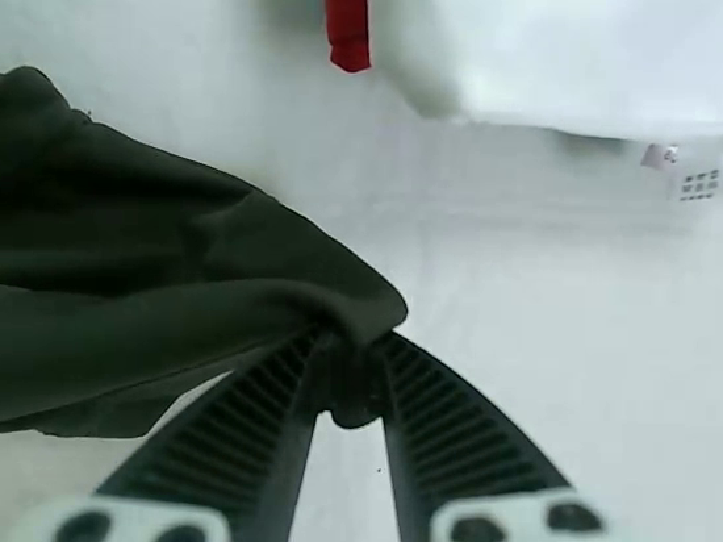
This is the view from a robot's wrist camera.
The depth of the spot at (292, 133) is 7 inches.
The depth of the spot at (366, 340) is 5 inches.
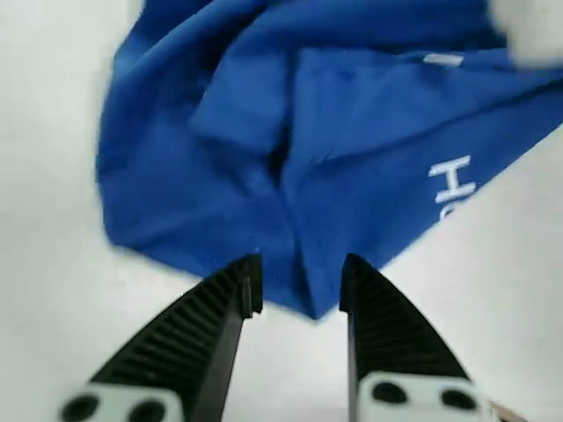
The depth of the spot at (243, 243) is 9 inches.
The depth of the spot at (324, 57) is 7 inches.
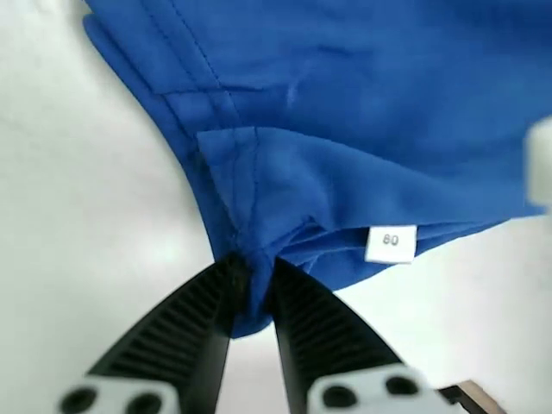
The depth of the spot at (81, 166) is 6 inches.
The depth of the spot at (31, 82) is 6 inches.
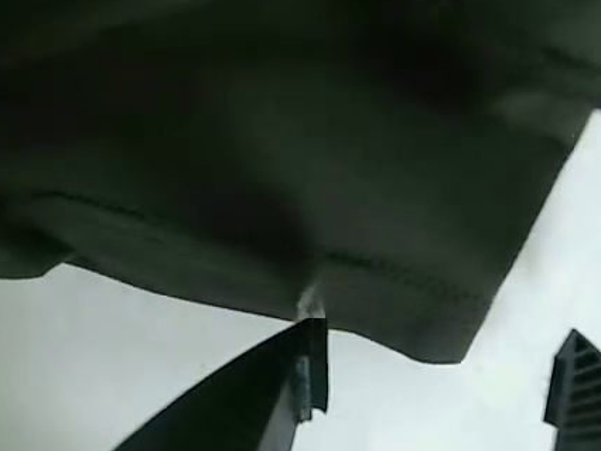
The depth of the spot at (508, 426) is 6 inches.
The depth of the spot at (594, 321) is 5 inches.
